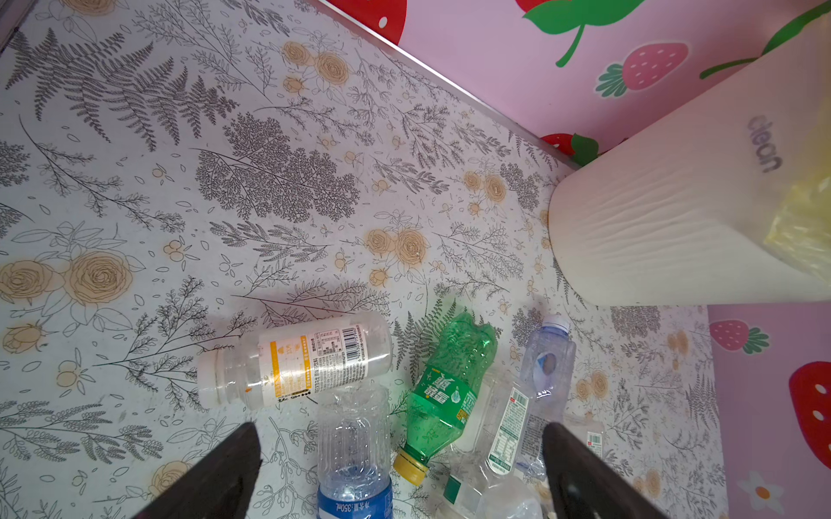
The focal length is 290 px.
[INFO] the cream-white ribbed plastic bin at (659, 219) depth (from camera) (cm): 32.7
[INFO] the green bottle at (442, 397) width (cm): 5.7
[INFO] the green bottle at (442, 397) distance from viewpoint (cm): 27.5
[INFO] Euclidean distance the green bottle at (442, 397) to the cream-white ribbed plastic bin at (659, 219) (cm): 30.7
